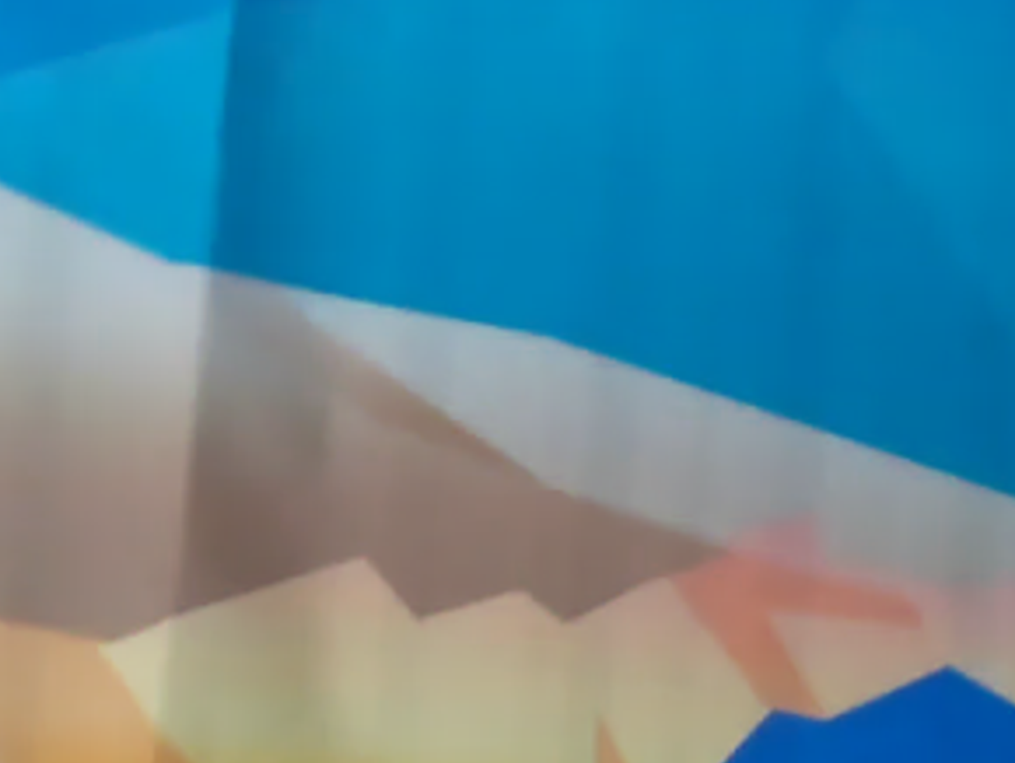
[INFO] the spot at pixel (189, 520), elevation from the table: 0 mm.
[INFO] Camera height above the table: 338 mm.
